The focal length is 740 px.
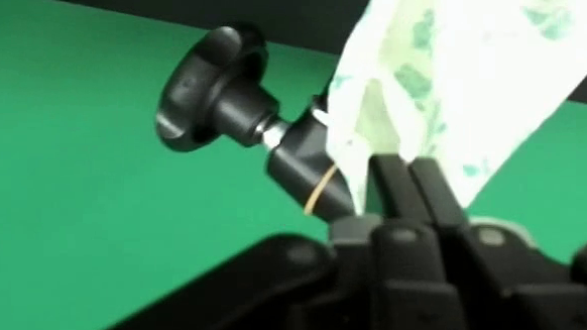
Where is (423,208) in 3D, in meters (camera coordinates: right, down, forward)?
(0.025, 0.008, 0.143)

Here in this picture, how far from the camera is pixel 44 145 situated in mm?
680

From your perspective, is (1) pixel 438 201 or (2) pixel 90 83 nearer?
(1) pixel 438 201

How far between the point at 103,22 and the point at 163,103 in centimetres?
29.3

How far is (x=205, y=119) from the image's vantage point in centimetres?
34.7

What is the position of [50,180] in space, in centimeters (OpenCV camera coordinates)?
(-22.1, 1.3, 67.0)

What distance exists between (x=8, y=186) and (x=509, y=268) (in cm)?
61.9

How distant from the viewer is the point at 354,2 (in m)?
0.534

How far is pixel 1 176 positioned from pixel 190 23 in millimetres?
239

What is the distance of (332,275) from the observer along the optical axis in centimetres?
12.2

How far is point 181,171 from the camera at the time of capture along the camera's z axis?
677 millimetres

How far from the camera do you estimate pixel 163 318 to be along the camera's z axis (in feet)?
0.339

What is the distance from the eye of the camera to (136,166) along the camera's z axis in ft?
2.226

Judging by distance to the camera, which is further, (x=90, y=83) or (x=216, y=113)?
(x=90, y=83)

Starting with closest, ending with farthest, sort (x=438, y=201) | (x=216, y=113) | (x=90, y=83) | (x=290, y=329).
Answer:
(x=290, y=329) < (x=438, y=201) < (x=216, y=113) < (x=90, y=83)

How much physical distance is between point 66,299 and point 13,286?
47 mm

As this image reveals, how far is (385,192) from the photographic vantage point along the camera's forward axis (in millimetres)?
150

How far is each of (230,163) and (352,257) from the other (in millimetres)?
558

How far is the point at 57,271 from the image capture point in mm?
631

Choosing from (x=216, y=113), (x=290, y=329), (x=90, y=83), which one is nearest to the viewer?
(x=290, y=329)

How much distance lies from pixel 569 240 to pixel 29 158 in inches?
19.17

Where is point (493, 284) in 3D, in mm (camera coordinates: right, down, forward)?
(30, 18, 114)
